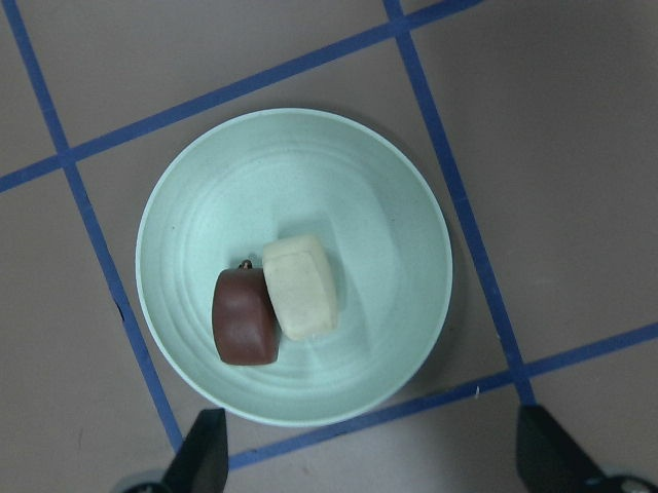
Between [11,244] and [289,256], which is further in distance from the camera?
[11,244]

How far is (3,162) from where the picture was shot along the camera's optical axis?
1.085 ft

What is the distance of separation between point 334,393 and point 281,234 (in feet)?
0.367

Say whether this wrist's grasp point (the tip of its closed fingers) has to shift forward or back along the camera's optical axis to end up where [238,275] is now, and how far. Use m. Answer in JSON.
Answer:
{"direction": "forward", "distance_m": 0.134}

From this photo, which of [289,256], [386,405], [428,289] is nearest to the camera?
[289,256]

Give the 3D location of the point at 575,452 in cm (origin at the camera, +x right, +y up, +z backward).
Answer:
(5.9, -5.1, -11.6)

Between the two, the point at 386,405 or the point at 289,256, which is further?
the point at 386,405

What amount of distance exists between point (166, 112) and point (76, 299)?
146 millimetres

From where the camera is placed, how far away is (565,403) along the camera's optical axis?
31.6 cm

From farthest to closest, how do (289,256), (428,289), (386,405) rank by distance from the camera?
(386,405) > (428,289) > (289,256)

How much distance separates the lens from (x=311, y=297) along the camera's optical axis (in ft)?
0.909

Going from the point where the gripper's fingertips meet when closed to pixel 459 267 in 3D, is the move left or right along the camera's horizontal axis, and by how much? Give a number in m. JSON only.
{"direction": "right", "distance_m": 0.071}

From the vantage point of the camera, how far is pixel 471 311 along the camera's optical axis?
31.6cm

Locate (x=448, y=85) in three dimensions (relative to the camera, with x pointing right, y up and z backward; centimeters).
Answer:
(7.4, 10.2, -30.3)

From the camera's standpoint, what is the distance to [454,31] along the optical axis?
0.300 m

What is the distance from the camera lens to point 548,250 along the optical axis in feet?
1.011

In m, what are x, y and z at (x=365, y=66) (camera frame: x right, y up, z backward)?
(0.021, 0.116, -0.306)

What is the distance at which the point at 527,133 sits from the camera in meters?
0.302

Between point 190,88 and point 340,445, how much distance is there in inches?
10.40

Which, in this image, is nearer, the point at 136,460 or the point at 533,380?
the point at 533,380

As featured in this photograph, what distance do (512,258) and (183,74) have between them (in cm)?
24.9

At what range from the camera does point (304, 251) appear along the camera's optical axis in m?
0.271

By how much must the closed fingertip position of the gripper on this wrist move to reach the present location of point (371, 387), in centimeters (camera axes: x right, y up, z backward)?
(1.3, -3.4, -14.9)

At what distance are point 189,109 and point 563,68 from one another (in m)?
0.242

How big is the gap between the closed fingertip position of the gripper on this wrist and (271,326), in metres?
0.143

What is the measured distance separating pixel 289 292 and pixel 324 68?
0.147m

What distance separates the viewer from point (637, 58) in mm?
293
